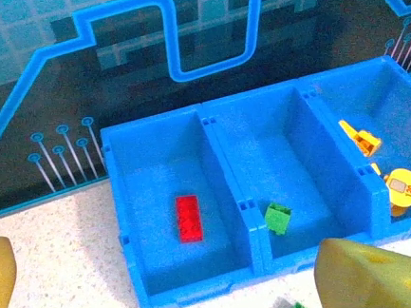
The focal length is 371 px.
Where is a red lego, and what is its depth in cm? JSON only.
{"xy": [188, 218], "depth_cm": 52.9}
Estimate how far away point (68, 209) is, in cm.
58.2
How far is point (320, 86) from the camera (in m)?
0.564
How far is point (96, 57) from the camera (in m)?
0.460
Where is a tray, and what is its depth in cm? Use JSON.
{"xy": [196, 292], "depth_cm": 43.2}
